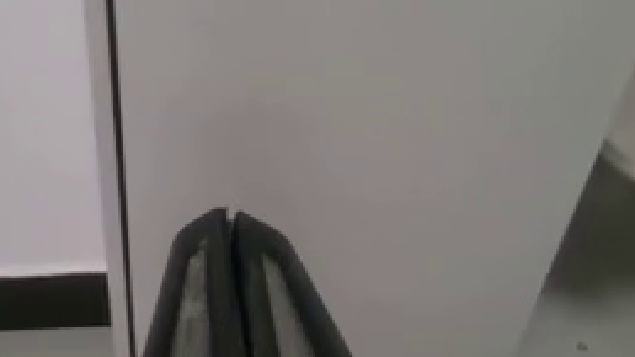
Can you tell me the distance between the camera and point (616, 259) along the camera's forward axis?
706 mm

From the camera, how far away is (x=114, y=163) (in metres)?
0.344

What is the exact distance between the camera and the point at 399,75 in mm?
359

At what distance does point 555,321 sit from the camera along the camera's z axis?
2.115 feet

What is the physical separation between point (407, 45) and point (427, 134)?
0.047 meters

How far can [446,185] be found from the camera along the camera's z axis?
0.402m

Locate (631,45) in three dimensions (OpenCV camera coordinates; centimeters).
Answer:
(12.9, -5.4, 37.9)

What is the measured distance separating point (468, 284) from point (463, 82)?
12.7cm

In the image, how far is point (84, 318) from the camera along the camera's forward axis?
73.6cm

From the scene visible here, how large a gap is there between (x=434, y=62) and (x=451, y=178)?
0.065 metres

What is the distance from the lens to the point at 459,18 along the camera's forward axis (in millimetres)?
350

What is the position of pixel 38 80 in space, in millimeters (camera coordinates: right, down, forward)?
(-211, -76, 599)

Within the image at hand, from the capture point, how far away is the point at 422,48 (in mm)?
354

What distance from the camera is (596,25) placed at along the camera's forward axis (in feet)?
1.210

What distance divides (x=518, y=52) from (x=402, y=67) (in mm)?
49

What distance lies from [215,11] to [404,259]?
172 millimetres

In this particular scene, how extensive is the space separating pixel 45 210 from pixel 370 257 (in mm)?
359

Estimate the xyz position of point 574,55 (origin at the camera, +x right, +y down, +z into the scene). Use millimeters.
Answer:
(106, -50, 376)
